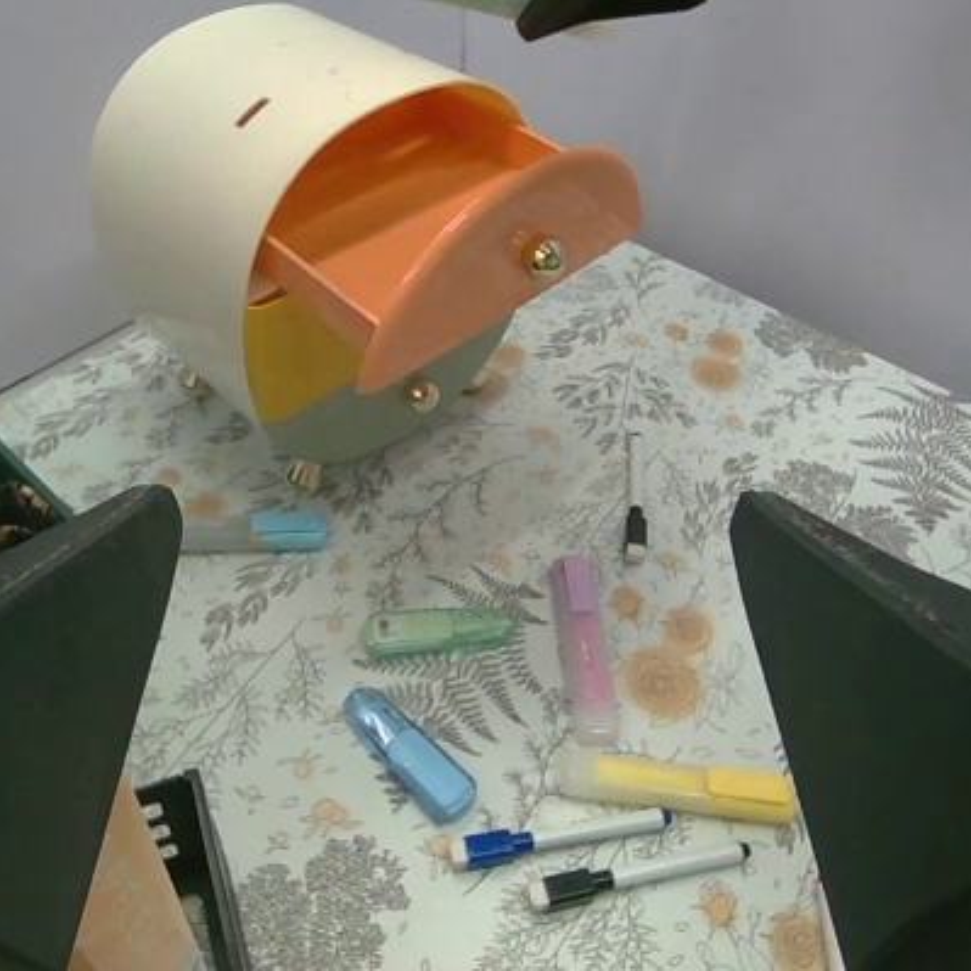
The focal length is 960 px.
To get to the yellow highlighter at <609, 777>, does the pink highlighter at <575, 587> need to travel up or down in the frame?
Down.
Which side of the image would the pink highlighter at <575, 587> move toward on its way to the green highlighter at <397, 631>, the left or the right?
Left.
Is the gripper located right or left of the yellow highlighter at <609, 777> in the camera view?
Left.
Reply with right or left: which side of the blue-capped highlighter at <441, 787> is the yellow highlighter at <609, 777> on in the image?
Right.
